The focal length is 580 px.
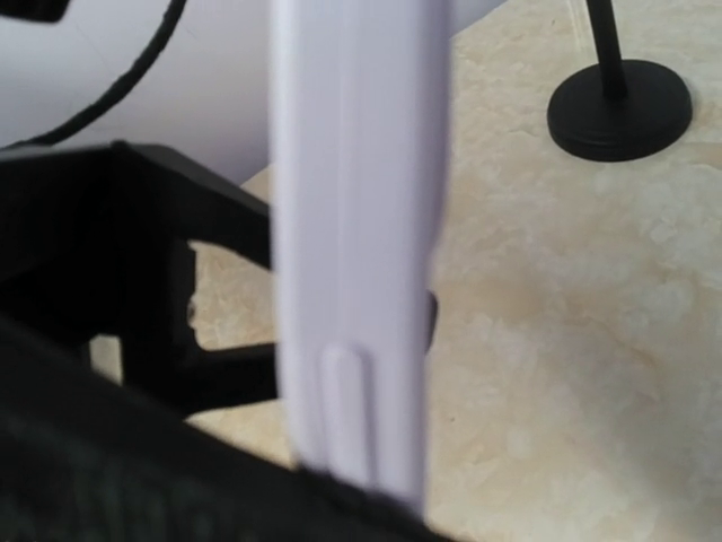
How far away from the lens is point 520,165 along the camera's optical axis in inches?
17.04

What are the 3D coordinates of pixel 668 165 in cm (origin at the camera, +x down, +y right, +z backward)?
(-7.4, 21.9, -37.0)

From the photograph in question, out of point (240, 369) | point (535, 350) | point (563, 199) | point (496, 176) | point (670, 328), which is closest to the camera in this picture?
point (240, 369)

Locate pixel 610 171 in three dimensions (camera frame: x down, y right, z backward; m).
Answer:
(-0.072, 0.183, -0.389)

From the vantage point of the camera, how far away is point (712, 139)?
36.6cm

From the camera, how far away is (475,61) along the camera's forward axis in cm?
55.1

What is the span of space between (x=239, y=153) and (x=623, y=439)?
1.609ft

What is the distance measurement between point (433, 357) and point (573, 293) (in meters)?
0.096

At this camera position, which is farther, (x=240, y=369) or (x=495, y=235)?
(x=495, y=235)

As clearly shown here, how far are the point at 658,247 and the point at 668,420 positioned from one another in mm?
116

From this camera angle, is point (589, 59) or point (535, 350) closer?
point (535, 350)

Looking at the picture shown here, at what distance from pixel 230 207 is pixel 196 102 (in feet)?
1.658

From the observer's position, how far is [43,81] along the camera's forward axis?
0.488 metres

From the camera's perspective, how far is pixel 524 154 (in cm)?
43.9

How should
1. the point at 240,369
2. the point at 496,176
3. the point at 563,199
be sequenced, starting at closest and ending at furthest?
the point at 240,369
the point at 563,199
the point at 496,176

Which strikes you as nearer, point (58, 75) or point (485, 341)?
point (485, 341)

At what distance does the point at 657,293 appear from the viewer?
0.316m

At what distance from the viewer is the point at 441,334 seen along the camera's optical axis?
1.201 ft

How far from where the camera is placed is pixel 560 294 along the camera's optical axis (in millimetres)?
346

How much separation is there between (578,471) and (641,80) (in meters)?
0.303

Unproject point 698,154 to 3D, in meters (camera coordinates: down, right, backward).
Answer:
(-0.082, 0.241, -0.363)

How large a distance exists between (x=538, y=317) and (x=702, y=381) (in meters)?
0.103

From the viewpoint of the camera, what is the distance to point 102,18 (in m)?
0.482
